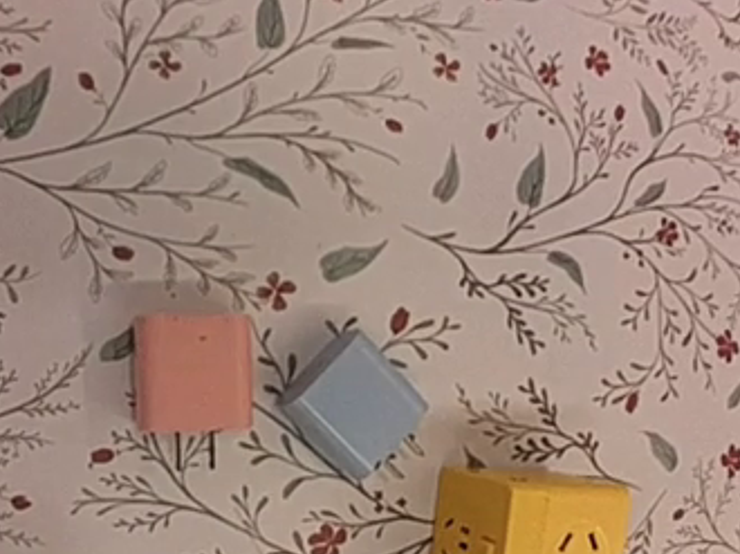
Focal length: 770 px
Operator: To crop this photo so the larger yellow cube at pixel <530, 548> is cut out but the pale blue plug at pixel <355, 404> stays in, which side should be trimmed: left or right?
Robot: Right
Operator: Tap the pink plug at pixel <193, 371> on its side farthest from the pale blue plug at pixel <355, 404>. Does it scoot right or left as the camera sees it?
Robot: Right
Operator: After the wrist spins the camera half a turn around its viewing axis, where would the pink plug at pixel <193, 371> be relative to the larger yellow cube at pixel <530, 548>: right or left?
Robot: Right
